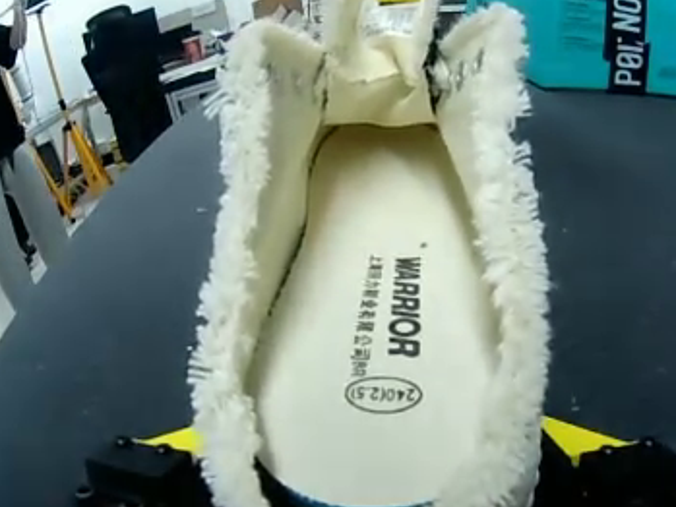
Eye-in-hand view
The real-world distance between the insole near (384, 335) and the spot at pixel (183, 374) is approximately 9.0 centimeters.
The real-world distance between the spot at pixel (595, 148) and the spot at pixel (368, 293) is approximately 24.4 centimeters.
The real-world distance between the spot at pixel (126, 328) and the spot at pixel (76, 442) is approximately 6.2 centimeters.
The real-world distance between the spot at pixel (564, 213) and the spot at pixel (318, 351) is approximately 16.0 centimeters.
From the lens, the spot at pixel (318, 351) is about 9.5 centimeters away.
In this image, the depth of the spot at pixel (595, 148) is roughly 24.9 centimeters.
